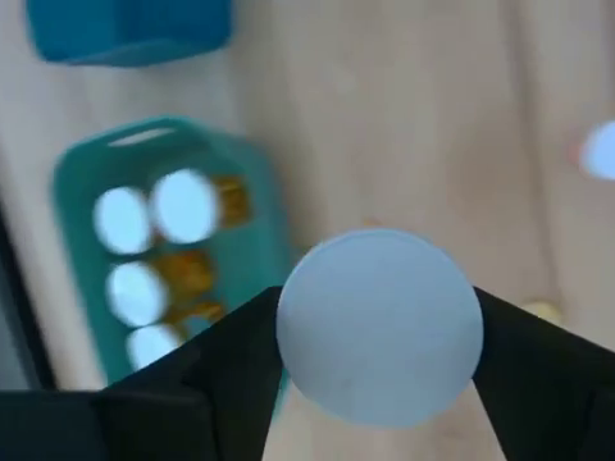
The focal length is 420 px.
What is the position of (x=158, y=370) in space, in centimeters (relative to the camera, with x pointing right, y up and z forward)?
(-2.3, -2.2, 6.5)

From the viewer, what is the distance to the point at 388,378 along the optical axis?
0.087m

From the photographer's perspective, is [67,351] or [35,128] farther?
[67,351]

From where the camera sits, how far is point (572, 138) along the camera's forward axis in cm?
22.5

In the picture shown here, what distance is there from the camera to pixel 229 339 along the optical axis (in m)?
0.075

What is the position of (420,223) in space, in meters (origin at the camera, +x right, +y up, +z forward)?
(0.075, 0.005, 0.269)

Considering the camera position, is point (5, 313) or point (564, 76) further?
point (5, 313)

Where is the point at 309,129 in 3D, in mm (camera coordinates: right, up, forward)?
(2, 70, 290)

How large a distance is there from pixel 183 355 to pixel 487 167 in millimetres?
227

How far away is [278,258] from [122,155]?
0.132m

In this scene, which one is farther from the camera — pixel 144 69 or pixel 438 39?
pixel 144 69

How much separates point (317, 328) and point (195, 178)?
0.608 ft

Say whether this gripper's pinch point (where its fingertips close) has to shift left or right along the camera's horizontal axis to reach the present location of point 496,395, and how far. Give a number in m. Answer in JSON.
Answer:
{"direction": "right", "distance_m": 0.021}

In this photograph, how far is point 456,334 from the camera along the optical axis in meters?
0.085

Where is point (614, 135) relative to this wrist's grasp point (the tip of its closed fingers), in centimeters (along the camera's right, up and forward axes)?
(11.4, 6.1, 5.9)

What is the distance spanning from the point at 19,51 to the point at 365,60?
326mm

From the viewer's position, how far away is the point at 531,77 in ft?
0.749

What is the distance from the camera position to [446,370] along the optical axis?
8.5cm

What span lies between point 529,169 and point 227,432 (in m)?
0.233

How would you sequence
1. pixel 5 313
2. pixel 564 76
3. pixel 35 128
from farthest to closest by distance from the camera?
1. pixel 5 313
2. pixel 35 128
3. pixel 564 76

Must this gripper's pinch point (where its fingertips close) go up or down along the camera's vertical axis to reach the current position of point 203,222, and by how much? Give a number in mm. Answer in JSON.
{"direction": "up", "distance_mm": 25}

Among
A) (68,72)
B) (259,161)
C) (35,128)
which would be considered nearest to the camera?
(259,161)

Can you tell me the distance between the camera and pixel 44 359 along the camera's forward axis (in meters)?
0.455

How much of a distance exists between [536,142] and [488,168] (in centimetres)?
3.0

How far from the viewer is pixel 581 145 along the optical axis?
223 millimetres

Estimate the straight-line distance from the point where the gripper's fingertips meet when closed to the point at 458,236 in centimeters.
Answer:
17.3

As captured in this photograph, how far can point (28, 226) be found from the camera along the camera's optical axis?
0.430 metres
